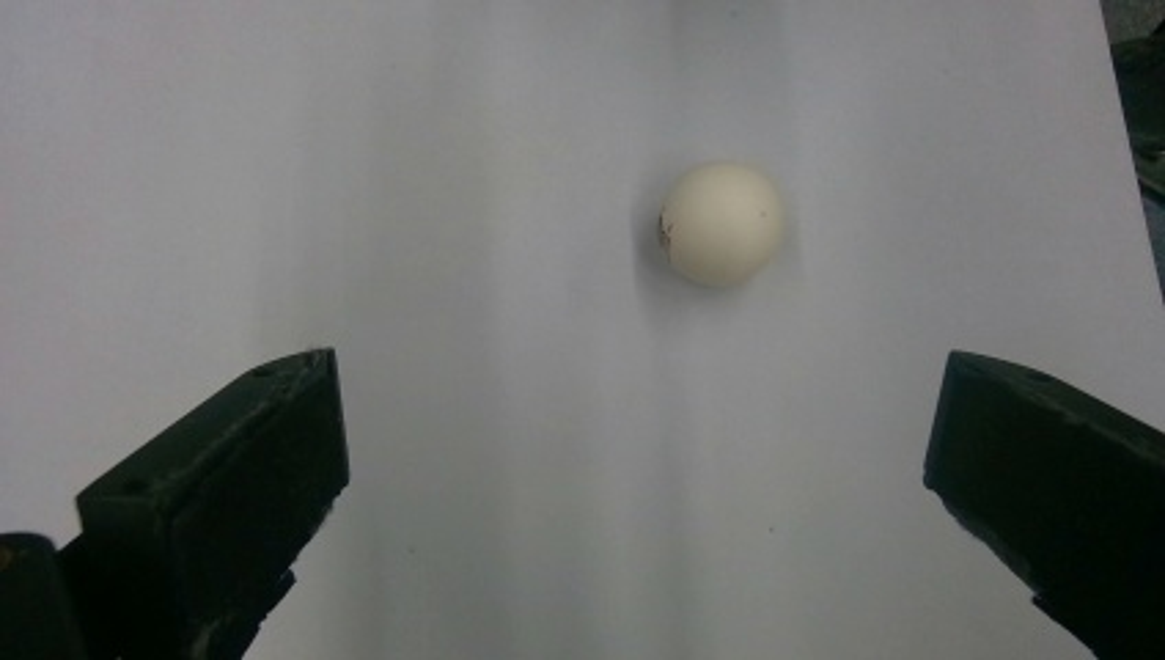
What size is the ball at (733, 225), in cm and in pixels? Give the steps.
Actual size ≈ 3.9 cm
Endpoints: (658, 225), (784, 225)
Size in the image = 784 − 658 = 126 px
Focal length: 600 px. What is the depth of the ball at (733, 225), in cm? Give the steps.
Distance from the camera = focal length × actual size / size in the image = 600 × 3.9 / 126 = 18.6 cm
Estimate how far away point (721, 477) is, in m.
0.207
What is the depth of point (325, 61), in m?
0.250
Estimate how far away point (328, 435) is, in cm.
7.9
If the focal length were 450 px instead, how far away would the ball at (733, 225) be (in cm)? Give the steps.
Distance from the camera = focal length × actual size / size in the image = 450 × 3.9 / 126 = 13.9 cm
